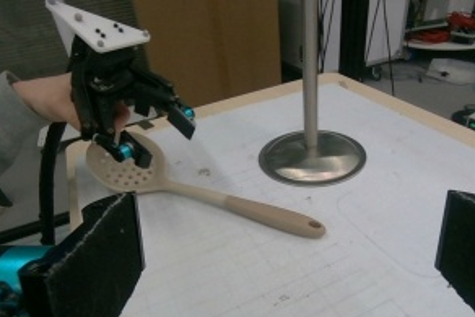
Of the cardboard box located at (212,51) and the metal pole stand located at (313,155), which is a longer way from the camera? The cardboard box
